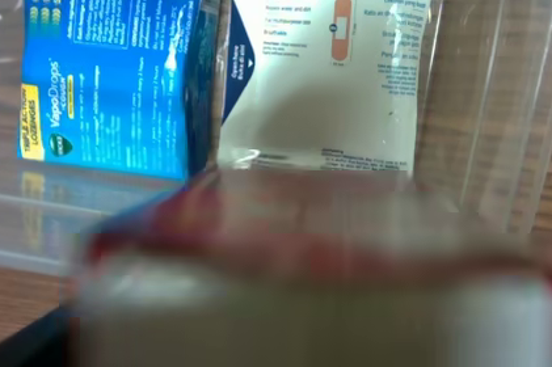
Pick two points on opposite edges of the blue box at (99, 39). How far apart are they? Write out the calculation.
Real size ≈ 7.9 cm
Opposite edges: (27, 34), (214, 48)
Apparent size = sqrt((214 - 27)^2 + (48 - 34)^2) = 188 px
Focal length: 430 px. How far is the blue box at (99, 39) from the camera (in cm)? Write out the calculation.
Distance = focal length * real size / apparent size = 430 * 7.9 / 188 = 18.1 cm
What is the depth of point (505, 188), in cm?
21.1
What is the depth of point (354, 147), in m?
0.185
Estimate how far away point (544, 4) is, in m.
0.194
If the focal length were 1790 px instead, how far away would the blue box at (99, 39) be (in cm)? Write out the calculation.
Distance = focal length * real size / apparent size = 1790 * 7.9 / 188 = 75.2 cm
